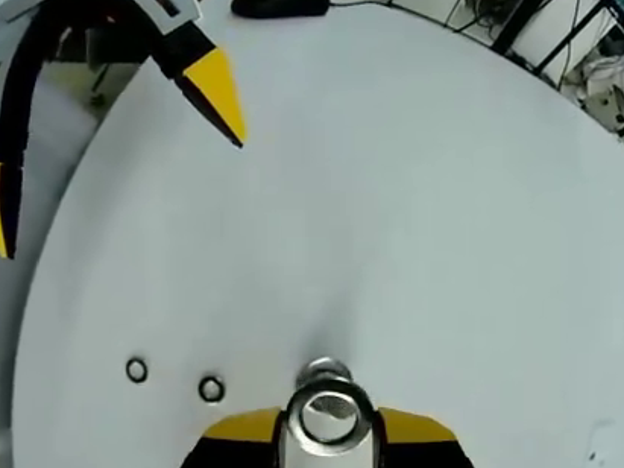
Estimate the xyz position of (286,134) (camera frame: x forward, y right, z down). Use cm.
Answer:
(25.2, -2.1, -8.1)

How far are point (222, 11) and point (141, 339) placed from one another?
0.356 m

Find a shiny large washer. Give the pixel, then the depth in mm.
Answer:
(293, 418), 115 mm

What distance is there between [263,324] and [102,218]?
0.501 ft

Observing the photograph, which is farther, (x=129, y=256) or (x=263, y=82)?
(x=263, y=82)

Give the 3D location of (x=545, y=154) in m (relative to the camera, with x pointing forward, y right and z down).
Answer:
(0.289, 0.263, -0.099)

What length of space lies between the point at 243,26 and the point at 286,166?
0.194 meters

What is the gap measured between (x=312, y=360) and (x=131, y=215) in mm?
171

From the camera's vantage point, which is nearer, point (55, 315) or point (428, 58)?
point (55, 315)

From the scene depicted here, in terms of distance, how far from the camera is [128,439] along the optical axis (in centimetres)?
16.6

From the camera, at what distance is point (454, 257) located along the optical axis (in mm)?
234

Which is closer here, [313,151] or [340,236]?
[340,236]

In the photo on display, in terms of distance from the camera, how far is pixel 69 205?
8.49 inches

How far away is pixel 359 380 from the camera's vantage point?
198 mm

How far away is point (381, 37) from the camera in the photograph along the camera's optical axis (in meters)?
0.311

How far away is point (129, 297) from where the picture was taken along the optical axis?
20.0 cm

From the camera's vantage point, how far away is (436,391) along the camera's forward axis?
0.656 feet

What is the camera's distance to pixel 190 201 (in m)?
0.226
